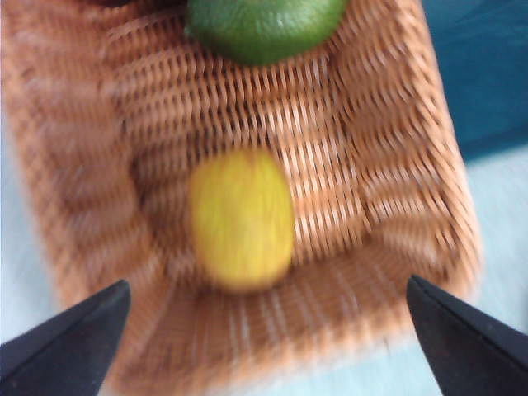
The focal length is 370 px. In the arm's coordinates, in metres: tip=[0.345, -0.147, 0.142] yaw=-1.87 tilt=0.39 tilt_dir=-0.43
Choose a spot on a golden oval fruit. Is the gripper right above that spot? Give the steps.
Golden oval fruit: pixel (241, 218)
Going straight down, the gripper lands at: (266, 261)
Error right in the image ≈ -0.013 m
Error up in the image ≈ 0.021 m
Image right, in the arm's axes = (cos(yaw), sin(yaw)) = (cos(-1.87), sin(-1.87)) = (-0.295, -0.956)
Image up, in the arm's axes = (-sin(yaw), cos(yaw)) = (0.956, -0.295)
Move = error right · image right + error up · image up = -0.013 · (-0.295, -0.956) + 0.021 · (0.956, -0.295) = (0.024, 0.006) m
Target = tip + move = (0.345, -0.147) + (0.024, 0.006) = (0.369, -0.141) m
Distance to move = √(0.024² + 0.006²) = 0.025 m
Lined up (within 0.02 m)? 0.025 ≥ 0.02, so no
